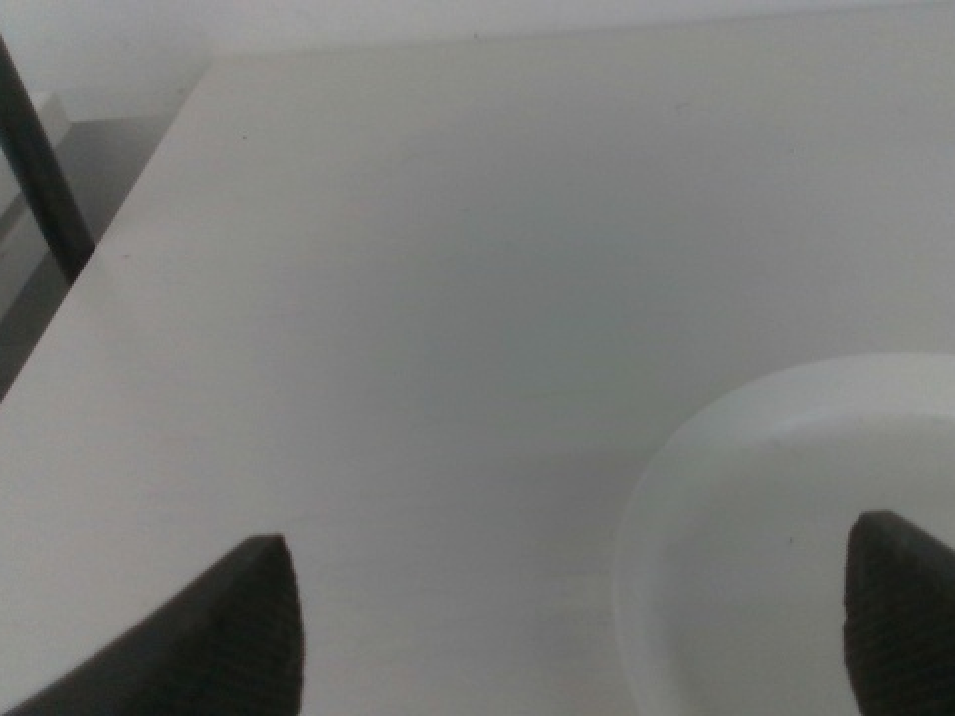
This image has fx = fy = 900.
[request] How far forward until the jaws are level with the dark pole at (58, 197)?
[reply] 299mm or so.
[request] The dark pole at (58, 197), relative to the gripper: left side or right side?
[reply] My answer: left.
